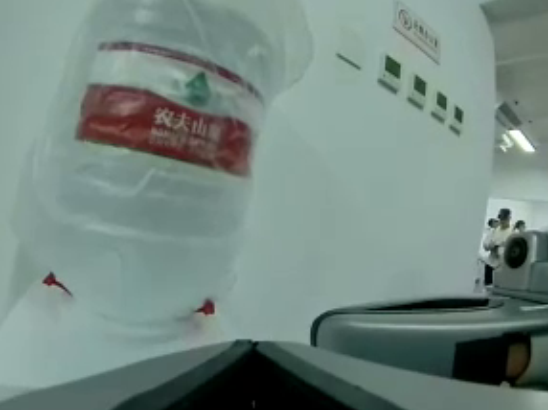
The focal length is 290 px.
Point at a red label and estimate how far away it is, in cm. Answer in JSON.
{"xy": [135, 117], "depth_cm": 23.2}
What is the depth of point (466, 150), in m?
0.932
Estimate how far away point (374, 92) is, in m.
0.687
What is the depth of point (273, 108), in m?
0.566
